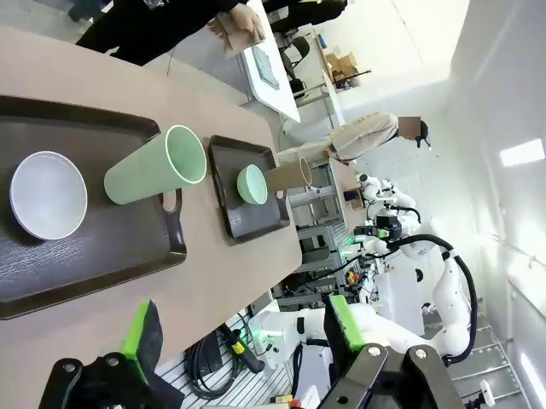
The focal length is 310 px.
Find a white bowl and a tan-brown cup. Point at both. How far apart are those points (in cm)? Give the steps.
White bowl: pixel (48, 192), depth ≈ 35.3 cm
Tan-brown cup: pixel (291, 175), depth ≈ 90.0 cm
Offset in the image plane ≈ 38.2 cm
Depth offset = 90.0 − 35.3 = 54.7 cm
Straight-line distance = √(offset in the image plane² + depth offset²) = √(38.2² + 54.7²) = 66.7 cm
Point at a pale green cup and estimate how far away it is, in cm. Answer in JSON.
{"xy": [169, 164], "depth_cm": 38.3}
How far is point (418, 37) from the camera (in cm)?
349.0
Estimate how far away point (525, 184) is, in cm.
208.1
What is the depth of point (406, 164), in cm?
461.4
